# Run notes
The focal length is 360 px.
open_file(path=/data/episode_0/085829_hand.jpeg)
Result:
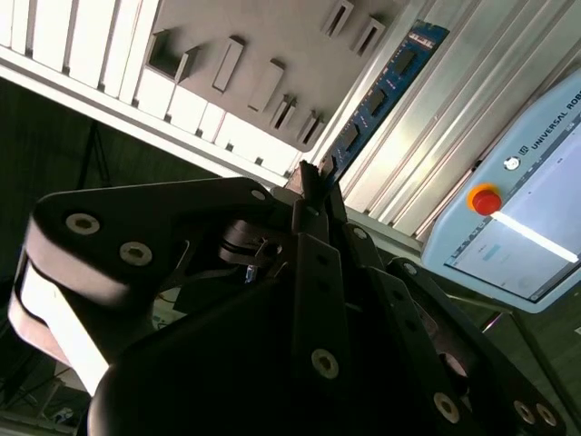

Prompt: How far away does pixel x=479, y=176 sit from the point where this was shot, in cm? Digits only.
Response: 41.3

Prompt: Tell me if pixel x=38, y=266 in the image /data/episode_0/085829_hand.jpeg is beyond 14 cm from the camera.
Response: No.

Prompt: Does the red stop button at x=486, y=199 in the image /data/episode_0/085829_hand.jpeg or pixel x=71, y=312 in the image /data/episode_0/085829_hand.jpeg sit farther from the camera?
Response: red stop button at x=486, y=199 in the image /data/episode_0/085829_hand.jpeg

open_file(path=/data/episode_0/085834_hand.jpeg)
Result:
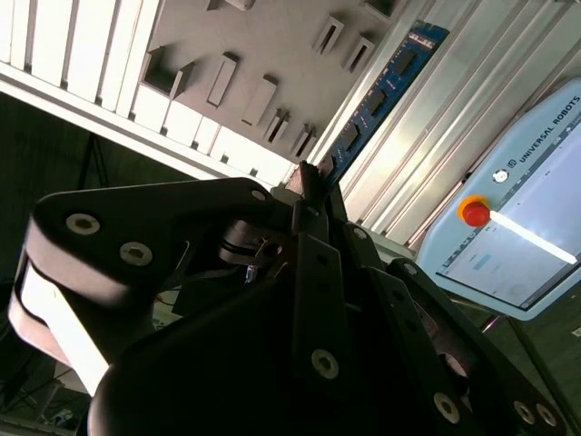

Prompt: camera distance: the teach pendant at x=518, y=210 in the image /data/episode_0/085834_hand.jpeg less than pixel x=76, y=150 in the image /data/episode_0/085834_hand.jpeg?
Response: Yes.

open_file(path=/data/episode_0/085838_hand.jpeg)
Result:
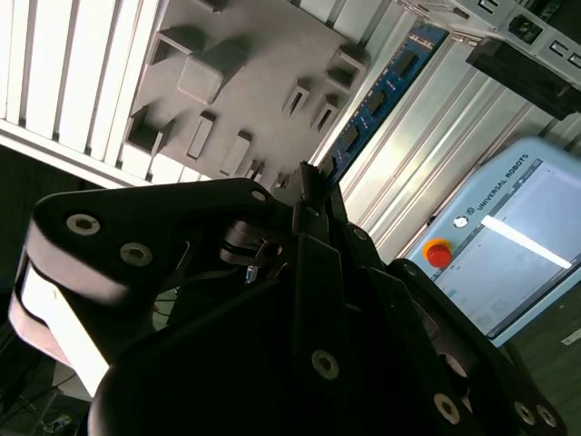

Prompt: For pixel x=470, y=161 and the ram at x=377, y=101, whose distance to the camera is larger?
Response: pixel x=470, y=161

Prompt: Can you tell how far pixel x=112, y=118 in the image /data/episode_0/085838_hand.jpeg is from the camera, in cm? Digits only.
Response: 42.5

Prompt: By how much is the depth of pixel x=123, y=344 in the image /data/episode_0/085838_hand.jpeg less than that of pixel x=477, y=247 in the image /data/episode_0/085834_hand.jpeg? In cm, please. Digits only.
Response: 39.9

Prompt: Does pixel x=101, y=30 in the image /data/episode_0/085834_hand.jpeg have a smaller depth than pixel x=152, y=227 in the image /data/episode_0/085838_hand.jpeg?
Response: No.

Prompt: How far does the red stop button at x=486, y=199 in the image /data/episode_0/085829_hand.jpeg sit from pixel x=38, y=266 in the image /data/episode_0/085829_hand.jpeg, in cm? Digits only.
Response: 43.3

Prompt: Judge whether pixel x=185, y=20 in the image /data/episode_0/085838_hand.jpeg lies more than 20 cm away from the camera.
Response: Yes.

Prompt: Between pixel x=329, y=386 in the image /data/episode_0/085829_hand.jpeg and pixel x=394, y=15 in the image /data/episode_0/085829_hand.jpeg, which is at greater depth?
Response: pixel x=394, y=15 in the image /data/episode_0/085829_hand.jpeg

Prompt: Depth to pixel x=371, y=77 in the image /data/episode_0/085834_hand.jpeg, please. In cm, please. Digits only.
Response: 38.9

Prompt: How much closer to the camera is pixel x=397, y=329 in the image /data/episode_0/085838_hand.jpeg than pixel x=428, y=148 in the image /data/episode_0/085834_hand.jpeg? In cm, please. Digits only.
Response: 34.5

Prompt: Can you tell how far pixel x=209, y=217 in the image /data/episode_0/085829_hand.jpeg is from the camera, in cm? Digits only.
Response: 10.1

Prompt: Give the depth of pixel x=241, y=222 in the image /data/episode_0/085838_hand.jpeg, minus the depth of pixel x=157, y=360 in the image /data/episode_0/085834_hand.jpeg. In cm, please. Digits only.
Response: 4.8

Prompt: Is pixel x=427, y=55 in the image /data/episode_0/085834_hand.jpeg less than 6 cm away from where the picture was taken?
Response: No.

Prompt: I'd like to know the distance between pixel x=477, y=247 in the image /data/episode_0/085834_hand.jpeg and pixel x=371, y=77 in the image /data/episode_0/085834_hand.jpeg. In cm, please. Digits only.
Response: 25.9

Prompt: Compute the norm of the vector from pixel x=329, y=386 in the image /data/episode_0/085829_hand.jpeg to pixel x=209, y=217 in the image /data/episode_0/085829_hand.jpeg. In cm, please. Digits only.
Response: 5.6

